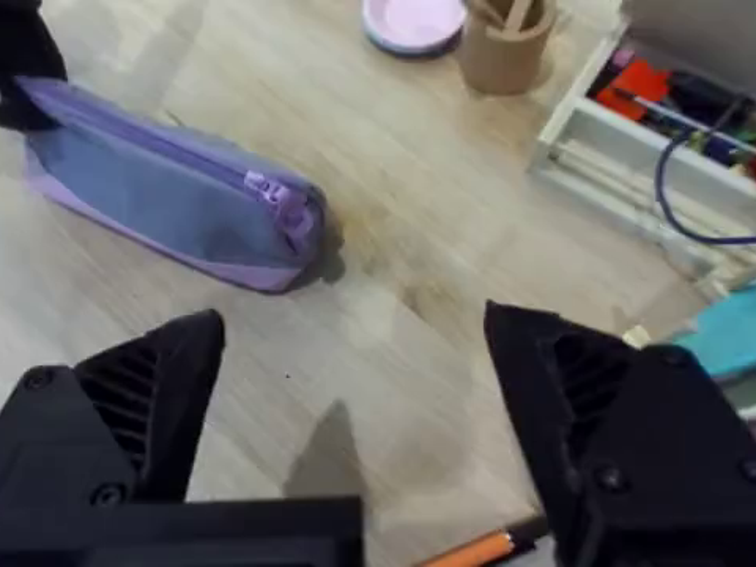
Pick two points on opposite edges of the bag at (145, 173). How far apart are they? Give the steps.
True size ≈ 18.1 cm
Edge pixels: (51, 130), (317, 253)
Apparent size = sqrt((317 - 51)^2 + (253 - 130)^2) = 293 px
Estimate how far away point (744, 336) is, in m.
0.276
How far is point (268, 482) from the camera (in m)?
0.346
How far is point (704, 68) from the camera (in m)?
0.373
